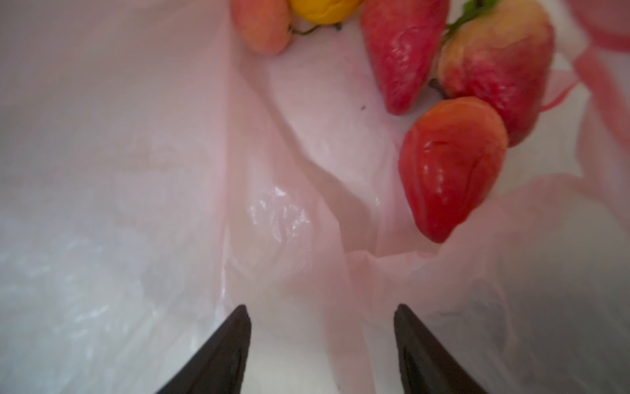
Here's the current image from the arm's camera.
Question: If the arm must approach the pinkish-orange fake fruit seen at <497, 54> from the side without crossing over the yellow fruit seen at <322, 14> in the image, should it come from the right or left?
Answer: right

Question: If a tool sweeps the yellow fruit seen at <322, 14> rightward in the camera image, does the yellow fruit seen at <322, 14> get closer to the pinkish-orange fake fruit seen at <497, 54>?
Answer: yes

